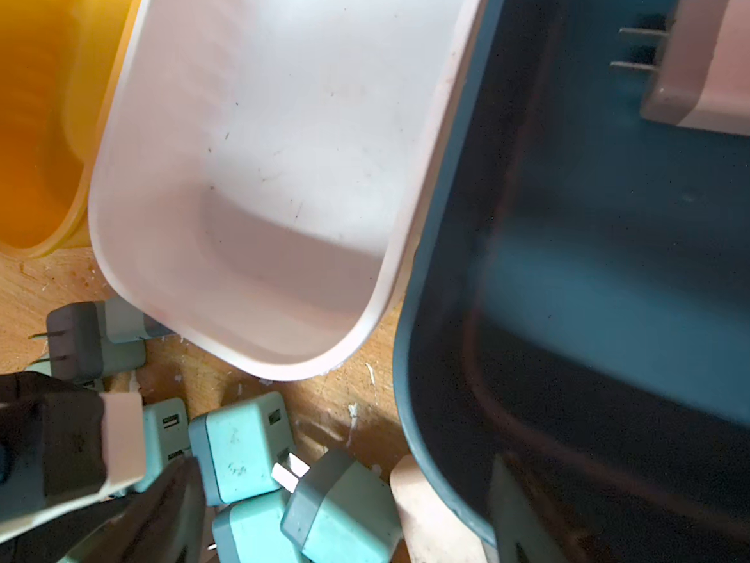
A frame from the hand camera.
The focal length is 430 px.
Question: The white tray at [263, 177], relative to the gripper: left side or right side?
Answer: left

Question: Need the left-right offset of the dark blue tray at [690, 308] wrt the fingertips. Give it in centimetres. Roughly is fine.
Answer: right by 13

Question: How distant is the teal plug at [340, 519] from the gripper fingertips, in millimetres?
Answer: 98

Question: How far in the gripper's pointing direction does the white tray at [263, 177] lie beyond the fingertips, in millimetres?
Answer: 175

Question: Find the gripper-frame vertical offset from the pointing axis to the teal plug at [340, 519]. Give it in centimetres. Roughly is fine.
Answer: down by 9

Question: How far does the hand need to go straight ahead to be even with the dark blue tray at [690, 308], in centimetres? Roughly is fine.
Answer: 8

